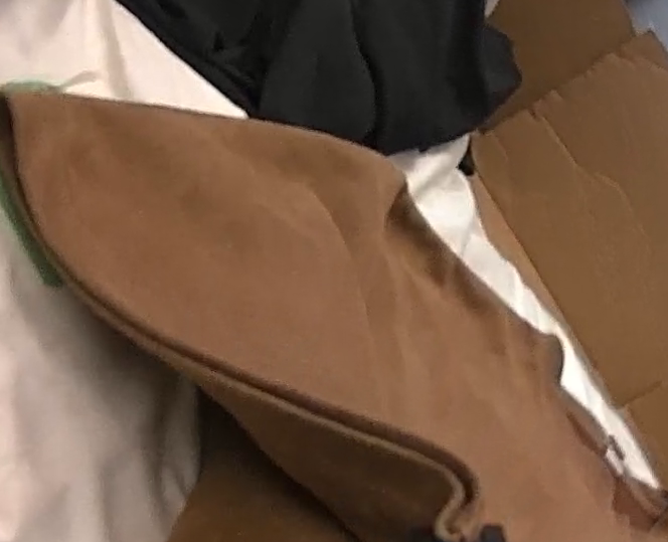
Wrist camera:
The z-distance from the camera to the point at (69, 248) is 18.3 cm.
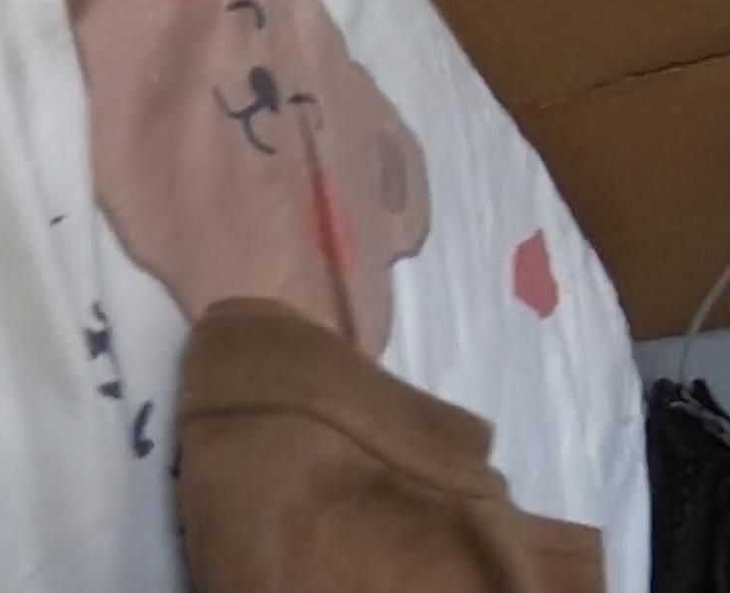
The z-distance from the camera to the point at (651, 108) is 50.8 cm.
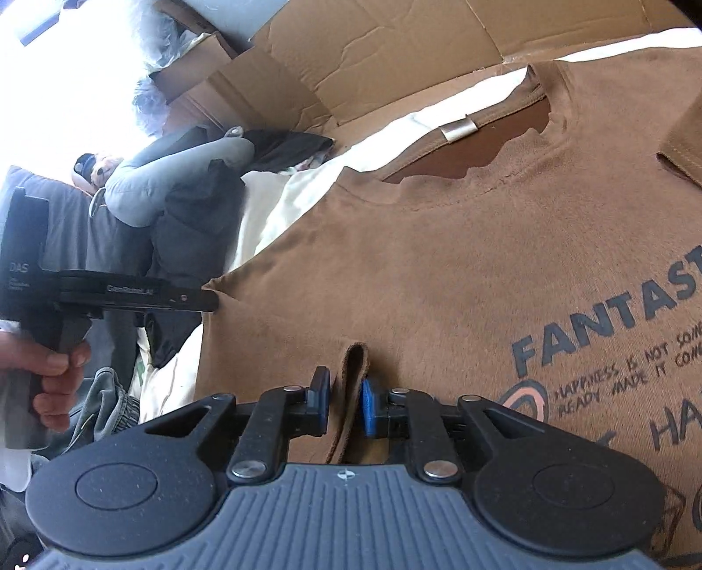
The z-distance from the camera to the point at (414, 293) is 16.1 cm.
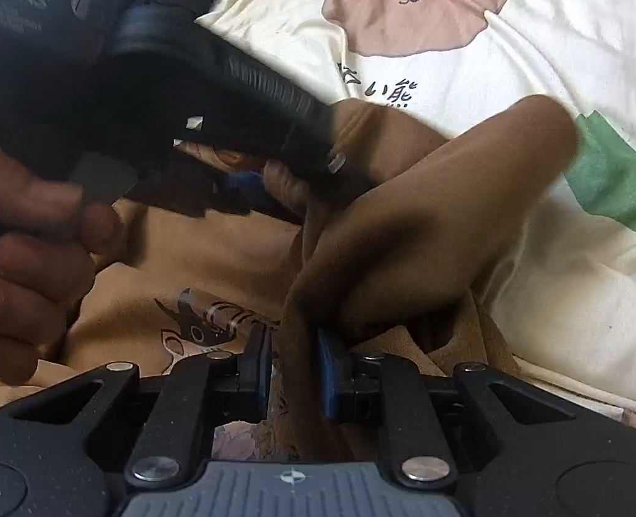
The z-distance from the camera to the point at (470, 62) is 26.3 cm.
